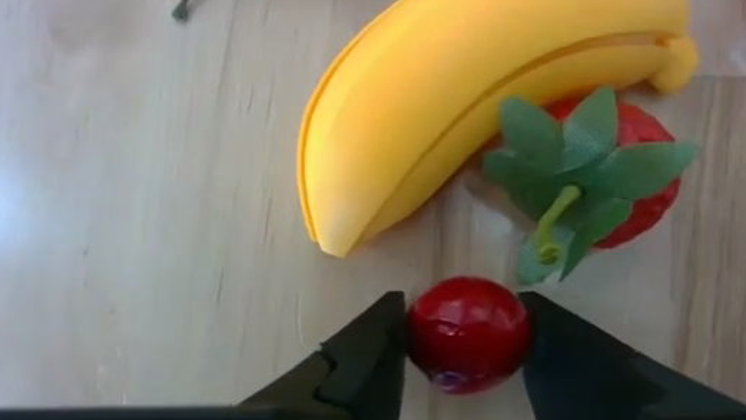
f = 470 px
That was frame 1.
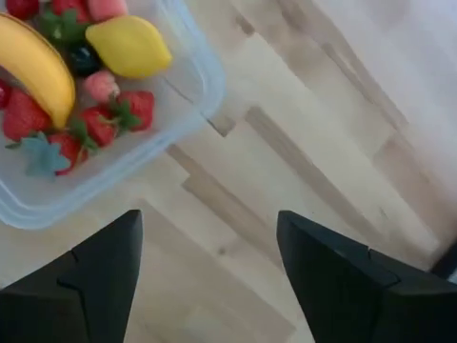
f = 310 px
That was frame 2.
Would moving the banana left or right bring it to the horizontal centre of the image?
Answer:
right
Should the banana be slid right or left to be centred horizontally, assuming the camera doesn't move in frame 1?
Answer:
left
